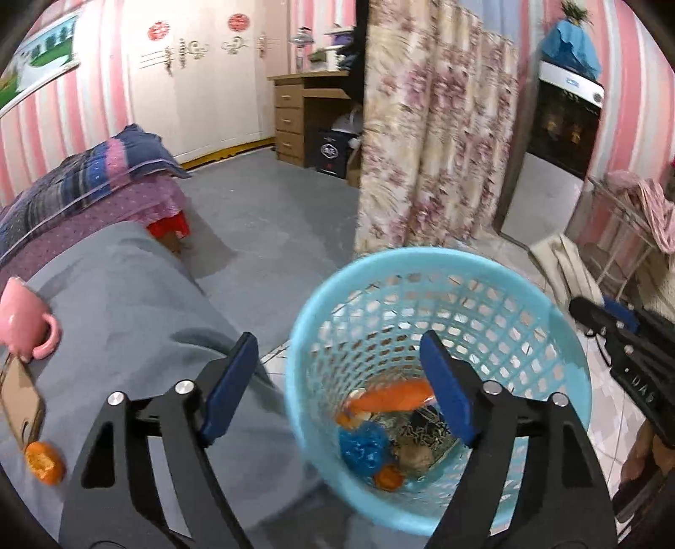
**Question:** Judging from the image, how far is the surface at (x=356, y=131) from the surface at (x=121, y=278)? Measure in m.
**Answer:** Around 1.670 m, point to point.

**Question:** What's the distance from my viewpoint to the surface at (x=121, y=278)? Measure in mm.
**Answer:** 206 mm from the camera.

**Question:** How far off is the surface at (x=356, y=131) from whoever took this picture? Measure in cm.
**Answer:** 155.8 cm, roughly.

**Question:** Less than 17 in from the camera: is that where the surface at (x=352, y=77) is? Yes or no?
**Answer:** no

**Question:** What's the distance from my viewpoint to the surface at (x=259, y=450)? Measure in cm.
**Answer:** Around 11.9 cm.

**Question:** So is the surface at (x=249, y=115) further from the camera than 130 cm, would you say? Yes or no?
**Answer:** yes

